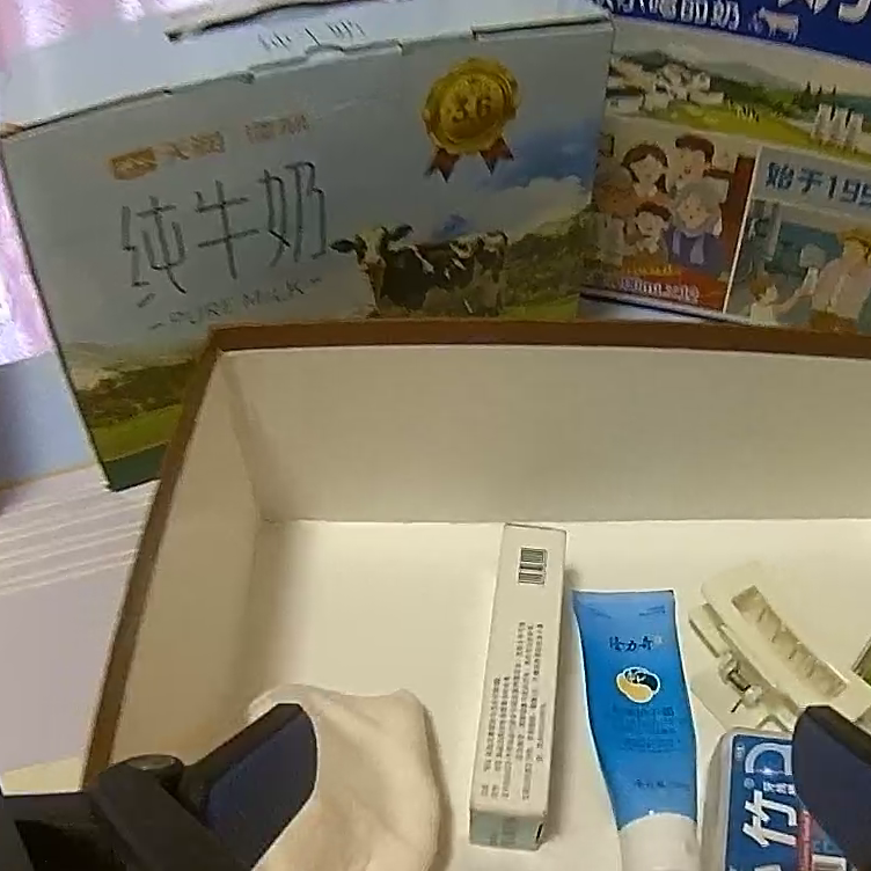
In this photo, the way the blue tube must go, left or right, to reach the cream cloth @ x=372, y=791 is left.
With the long white carton @ x=517, y=687 as the reference, the blue tissue pack lies to the right in the picture.
The blue tissue pack is the target; the vertical direction the white hair clip needs to travel in the image is down.
